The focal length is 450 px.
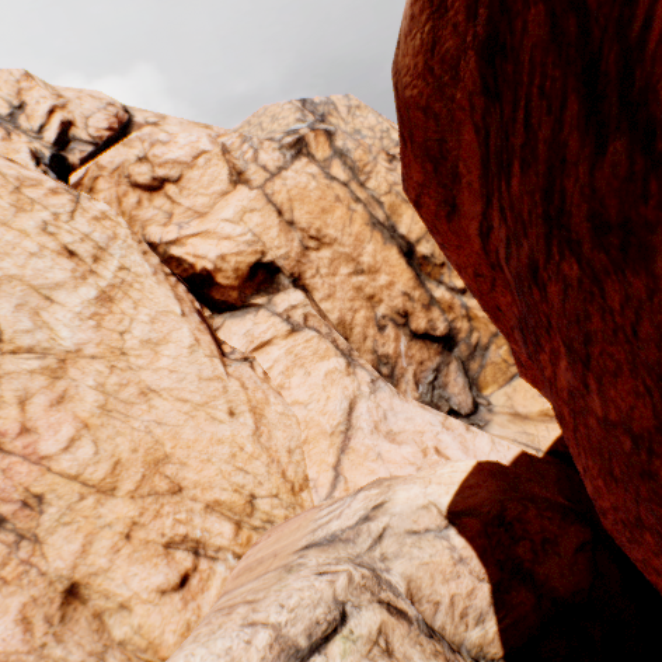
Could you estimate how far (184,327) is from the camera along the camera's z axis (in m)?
16.5

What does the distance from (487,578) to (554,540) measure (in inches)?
65.2

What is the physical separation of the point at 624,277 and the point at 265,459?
43.4ft

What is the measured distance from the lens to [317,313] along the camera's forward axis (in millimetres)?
19301

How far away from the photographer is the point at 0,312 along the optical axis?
1346 centimetres

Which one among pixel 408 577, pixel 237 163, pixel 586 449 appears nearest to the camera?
pixel 586 449

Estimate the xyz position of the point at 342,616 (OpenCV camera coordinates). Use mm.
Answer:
(219, 4615, 7290)

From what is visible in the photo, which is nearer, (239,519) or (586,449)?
(586,449)

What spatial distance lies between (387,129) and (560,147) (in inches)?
1100

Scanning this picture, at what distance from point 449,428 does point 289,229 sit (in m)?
11.5

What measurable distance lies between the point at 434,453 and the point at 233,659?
8.90m

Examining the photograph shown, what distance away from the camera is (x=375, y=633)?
7300 millimetres

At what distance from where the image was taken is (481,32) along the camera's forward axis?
2770mm

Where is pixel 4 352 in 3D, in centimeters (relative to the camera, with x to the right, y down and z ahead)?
(-861, 57, 1284)

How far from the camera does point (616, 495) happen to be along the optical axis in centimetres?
323

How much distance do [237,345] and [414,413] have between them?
763cm

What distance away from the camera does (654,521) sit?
2532mm

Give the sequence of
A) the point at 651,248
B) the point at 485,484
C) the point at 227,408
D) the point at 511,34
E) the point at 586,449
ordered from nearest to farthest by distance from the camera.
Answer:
the point at 651,248, the point at 511,34, the point at 586,449, the point at 485,484, the point at 227,408

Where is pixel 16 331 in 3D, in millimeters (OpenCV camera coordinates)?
(-8713, 13, 13416)

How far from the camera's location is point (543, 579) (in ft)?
28.6

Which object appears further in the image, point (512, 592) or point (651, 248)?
point (512, 592)

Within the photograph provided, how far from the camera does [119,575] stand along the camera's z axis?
1000 centimetres

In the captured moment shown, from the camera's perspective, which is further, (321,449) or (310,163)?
(310,163)
